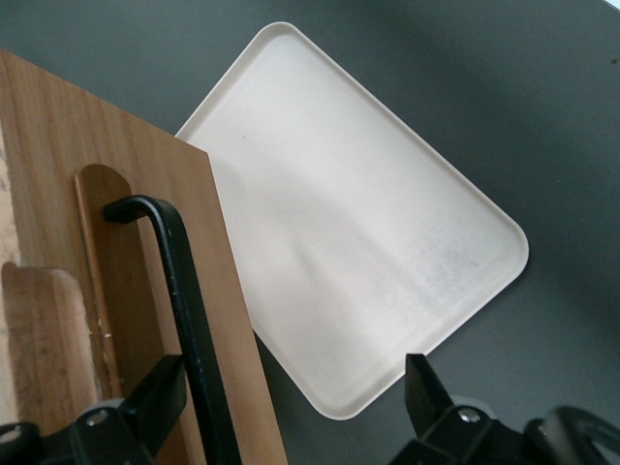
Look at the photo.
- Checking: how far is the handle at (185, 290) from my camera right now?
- The range from the camera to the handle at (185, 290) is 15 centimetres.
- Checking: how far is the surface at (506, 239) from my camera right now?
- The range from the camera to the surface at (506, 239) is 34 centimetres.
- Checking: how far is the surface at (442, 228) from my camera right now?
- The range from the camera to the surface at (442, 228) is 36 centimetres.
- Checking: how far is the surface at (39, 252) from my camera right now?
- The range from the camera to the surface at (39, 252) is 13 centimetres.
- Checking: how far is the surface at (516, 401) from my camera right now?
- The range from the camera to the surface at (516, 401) is 34 centimetres.
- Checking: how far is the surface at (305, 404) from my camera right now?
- The range from the camera to the surface at (305, 404) is 40 centimetres.
